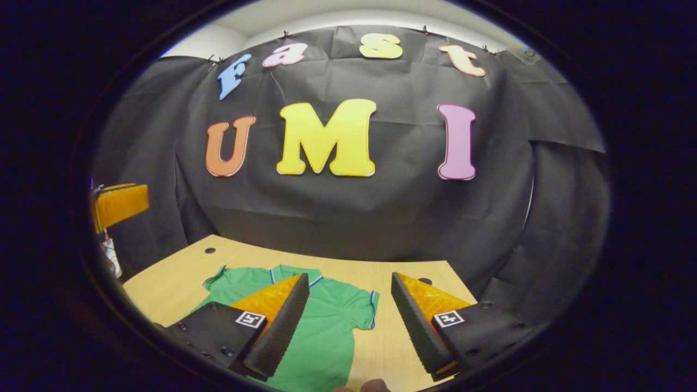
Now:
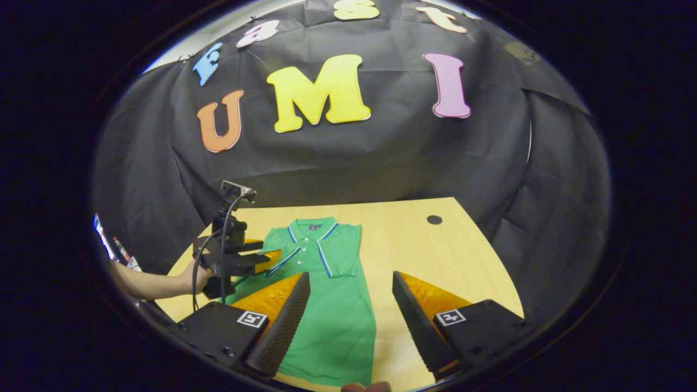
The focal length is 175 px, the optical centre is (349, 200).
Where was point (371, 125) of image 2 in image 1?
[373, 182]
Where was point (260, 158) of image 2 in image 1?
[256, 195]
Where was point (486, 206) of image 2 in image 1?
[477, 269]
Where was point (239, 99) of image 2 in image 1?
[250, 126]
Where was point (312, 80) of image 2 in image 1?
[323, 123]
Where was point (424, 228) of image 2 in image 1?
hidden
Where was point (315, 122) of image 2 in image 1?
[317, 170]
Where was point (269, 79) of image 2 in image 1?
[282, 112]
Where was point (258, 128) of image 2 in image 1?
[261, 163]
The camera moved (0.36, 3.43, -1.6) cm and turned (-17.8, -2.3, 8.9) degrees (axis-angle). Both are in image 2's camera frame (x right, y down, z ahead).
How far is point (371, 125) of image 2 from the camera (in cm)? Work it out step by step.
Same point in image 1: (373, 182)
Lens distortion: too large to triangulate
Depth ≈ 53.0 cm
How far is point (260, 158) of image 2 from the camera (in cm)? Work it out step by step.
Same point in image 1: (256, 195)
Lens distortion: too large to triangulate
Depth ≈ 61.8 cm
